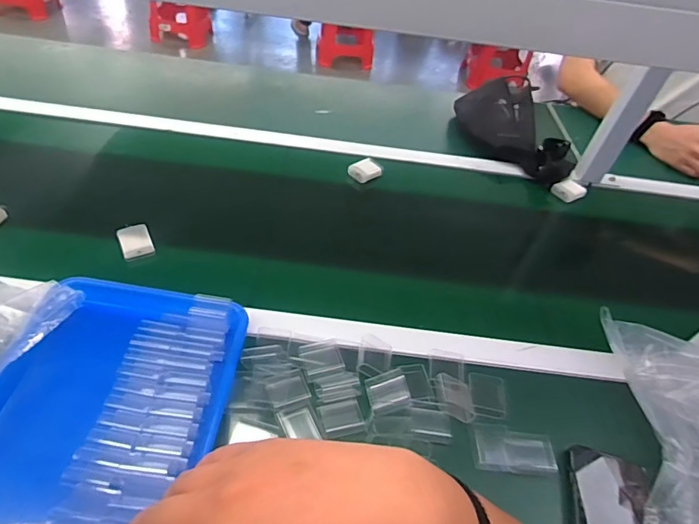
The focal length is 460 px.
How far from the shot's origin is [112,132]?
82.1 cm

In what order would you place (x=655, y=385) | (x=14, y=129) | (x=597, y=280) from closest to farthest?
(x=655, y=385) → (x=14, y=129) → (x=597, y=280)

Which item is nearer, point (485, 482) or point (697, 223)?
point (485, 482)

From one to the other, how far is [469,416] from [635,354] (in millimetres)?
223

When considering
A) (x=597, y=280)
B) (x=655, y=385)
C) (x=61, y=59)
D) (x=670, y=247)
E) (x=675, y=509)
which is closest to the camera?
(x=675, y=509)

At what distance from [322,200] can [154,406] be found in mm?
472

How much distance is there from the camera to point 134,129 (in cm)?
83.3

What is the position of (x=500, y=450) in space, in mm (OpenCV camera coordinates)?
(163, 206, 515)

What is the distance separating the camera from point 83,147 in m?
0.78

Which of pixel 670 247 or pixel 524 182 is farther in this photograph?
pixel 670 247

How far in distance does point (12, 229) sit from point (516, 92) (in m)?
0.99

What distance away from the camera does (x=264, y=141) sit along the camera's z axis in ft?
2.95

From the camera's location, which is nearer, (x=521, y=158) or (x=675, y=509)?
(x=675, y=509)

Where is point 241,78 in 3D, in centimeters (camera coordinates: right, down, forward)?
(-26.7, -45.2, 112.0)

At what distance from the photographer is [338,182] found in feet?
2.70

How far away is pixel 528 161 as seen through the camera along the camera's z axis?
0.92 m

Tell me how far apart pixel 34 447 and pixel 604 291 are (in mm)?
1861

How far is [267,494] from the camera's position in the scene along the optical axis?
8.69 inches

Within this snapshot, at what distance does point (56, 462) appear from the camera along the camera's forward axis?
47.4cm

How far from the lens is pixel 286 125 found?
119.1cm

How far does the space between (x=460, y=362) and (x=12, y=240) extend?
24.91 inches

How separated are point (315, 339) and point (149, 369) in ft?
0.64

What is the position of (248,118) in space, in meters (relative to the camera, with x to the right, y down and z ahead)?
(-0.261, -0.370, 1.174)
